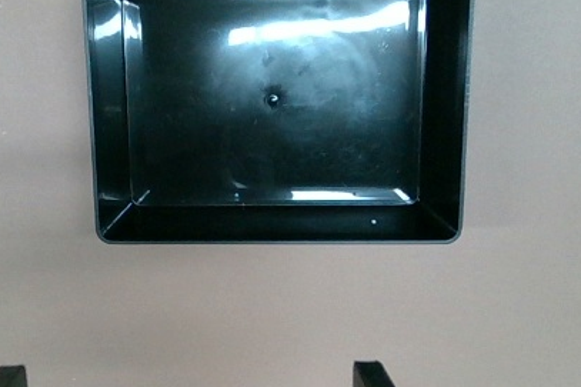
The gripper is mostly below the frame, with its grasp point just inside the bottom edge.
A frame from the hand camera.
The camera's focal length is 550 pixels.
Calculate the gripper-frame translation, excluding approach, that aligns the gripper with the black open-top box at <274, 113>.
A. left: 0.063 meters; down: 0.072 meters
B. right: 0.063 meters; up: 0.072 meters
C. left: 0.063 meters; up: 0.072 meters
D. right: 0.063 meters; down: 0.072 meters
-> B. right: 0.063 meters; up: 0.072 meters
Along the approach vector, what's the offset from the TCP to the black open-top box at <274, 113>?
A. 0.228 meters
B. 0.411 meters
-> B. 0.411 meters
